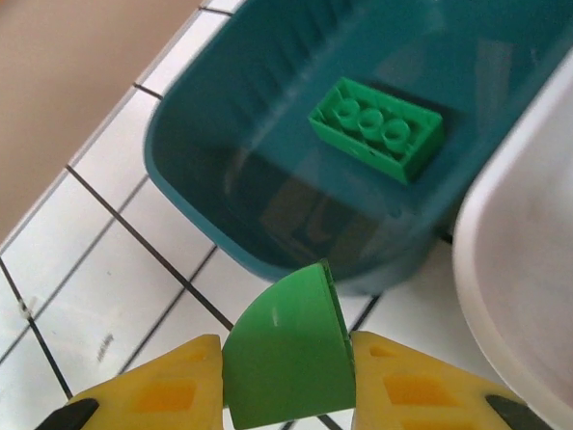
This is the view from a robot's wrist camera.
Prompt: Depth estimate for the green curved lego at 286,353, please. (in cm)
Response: It's about 8.4 centimetres away.

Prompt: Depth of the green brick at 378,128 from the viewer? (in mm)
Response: I'd estimate 196 millimetres.

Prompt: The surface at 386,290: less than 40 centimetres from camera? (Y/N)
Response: Y

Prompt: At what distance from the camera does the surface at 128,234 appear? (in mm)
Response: Close to 274 millimetres.

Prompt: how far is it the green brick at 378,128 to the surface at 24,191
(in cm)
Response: I get 34.9 centimetres.

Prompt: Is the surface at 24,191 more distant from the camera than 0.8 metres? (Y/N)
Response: N

